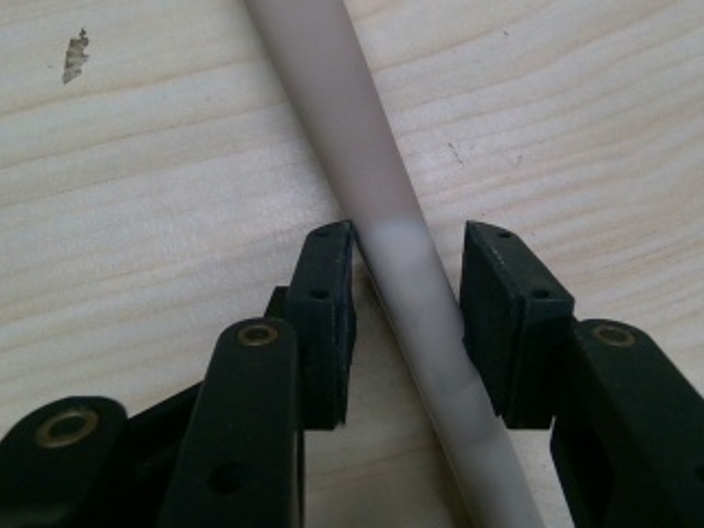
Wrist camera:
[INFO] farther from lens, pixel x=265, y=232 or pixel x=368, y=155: pixel x=265, y=232
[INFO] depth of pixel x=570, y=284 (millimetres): 114
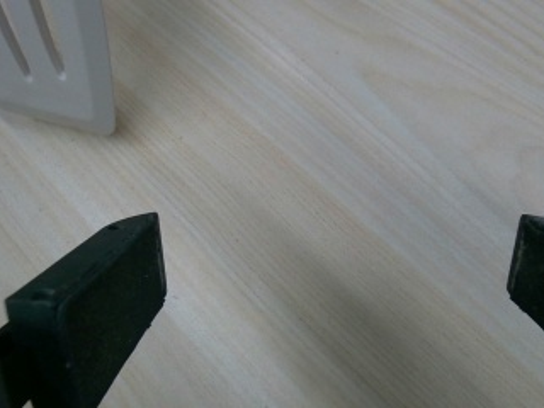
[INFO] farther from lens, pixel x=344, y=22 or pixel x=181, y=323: pixel x=344, y=22
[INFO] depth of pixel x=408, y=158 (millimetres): 152
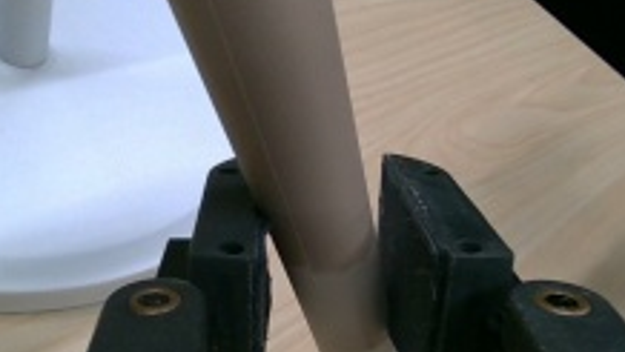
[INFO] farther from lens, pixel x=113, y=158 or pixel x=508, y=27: pixel x=508, y=27
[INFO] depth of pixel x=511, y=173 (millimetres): 339
